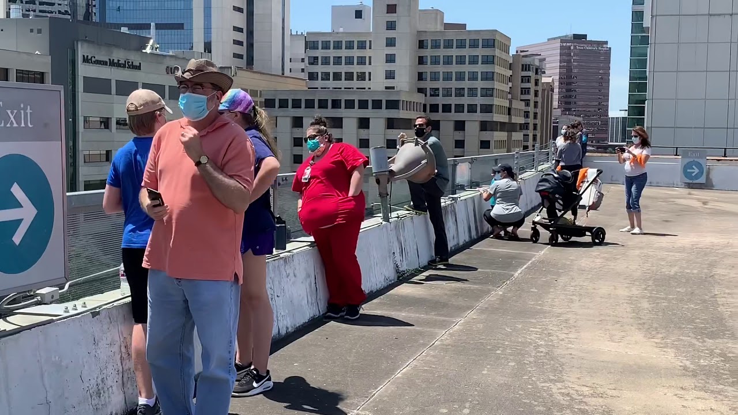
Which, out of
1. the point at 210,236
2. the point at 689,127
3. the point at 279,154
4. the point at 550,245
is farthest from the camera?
the point at 689,127

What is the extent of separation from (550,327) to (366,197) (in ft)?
9.45

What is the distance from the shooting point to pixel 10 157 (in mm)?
4199

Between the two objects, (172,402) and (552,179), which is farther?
(552,179)

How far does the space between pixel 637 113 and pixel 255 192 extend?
60.9 metres

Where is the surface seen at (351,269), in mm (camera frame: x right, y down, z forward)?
(-158, 577, 7570)

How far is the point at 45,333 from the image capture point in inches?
171

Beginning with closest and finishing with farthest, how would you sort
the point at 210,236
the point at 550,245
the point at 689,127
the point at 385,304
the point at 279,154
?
the point at 210,236 → the point at 279,154 → the point at 385,304 → the point at 550,245 → the point at 689,127

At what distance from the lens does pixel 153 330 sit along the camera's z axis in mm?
4184

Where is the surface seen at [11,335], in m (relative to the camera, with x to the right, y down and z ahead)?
(-1.82, 0.65, 4.15)

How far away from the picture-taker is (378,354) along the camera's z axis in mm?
6504

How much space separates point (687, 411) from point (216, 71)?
371 cm

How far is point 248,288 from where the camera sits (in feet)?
18.0

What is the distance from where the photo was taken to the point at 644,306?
339 inches

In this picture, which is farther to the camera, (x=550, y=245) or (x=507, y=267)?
(x=550, y=245)

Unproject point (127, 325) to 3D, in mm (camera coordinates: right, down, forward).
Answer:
(-1493, 728, 5023)

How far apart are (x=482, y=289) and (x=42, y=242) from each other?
5.87 meters

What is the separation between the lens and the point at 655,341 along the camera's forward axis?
23.5 ft

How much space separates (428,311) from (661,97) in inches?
1931

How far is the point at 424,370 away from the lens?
6.10 m

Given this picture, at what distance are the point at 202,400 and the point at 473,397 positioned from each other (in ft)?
6.87

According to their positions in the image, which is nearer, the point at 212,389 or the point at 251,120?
the point at 212,389

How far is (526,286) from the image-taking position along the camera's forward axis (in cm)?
966
